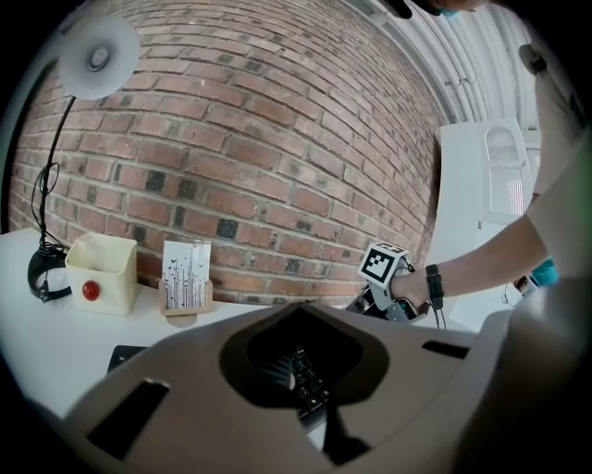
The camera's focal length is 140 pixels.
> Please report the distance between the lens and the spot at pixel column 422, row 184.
I'd estimate 587 mm.
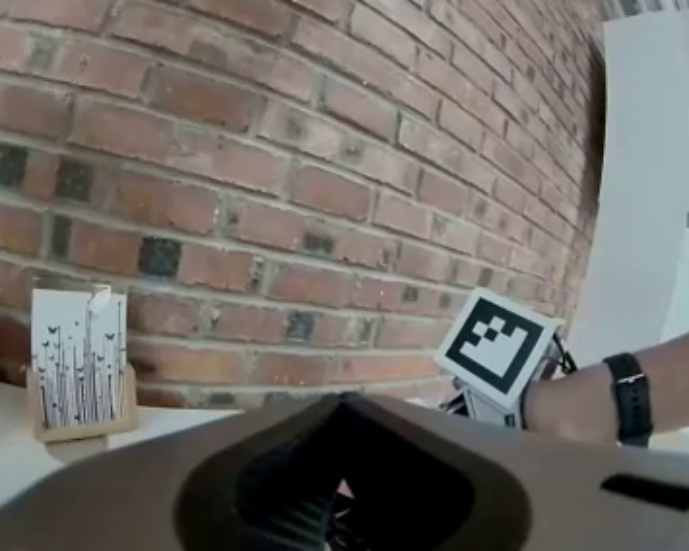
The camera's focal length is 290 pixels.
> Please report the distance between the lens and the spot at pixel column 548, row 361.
I'd estimate 193 mm.
